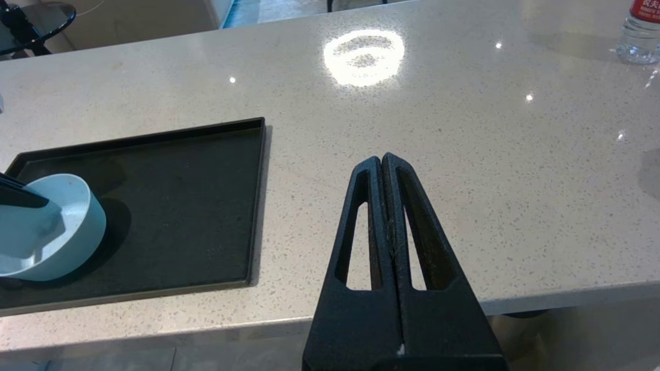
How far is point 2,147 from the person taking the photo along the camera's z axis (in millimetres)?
593

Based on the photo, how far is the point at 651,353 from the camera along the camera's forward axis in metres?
0.605

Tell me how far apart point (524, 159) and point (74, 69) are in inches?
30.56

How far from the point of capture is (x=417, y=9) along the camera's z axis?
683mm

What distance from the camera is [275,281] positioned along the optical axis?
37.3 centimetres

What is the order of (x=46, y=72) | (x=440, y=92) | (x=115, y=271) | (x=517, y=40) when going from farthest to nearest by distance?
(x=46, y=72) → (x=517, y=40) → (x=440, y=92) → (x=115, y=271)

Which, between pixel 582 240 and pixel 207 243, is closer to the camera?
pixel 582 240

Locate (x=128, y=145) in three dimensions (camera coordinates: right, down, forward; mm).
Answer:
(-276, -54, 540)

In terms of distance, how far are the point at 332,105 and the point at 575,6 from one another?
1.485ft

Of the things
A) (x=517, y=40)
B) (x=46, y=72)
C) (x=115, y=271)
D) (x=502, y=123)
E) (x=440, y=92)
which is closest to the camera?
(x=115, y=271)

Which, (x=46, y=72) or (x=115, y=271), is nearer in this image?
(x=115, y=271)

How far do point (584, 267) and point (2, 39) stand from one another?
2.107m

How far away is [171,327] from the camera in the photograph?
0.359 m

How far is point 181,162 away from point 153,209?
0.245ft

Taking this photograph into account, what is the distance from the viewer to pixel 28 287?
41.3 centimetres

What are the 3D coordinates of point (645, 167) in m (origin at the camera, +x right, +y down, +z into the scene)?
(0.340, -0.019, 0.390)

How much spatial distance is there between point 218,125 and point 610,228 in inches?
18.51

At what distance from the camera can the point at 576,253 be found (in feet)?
1.120

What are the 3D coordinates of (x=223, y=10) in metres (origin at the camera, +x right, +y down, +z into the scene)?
(-0.605, -0.997, 2.210)

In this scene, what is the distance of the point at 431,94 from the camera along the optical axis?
52.1cm

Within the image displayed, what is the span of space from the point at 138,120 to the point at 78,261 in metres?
0.243

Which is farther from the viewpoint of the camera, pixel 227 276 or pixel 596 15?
pixel 596 15

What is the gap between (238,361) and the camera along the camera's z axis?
1.139m
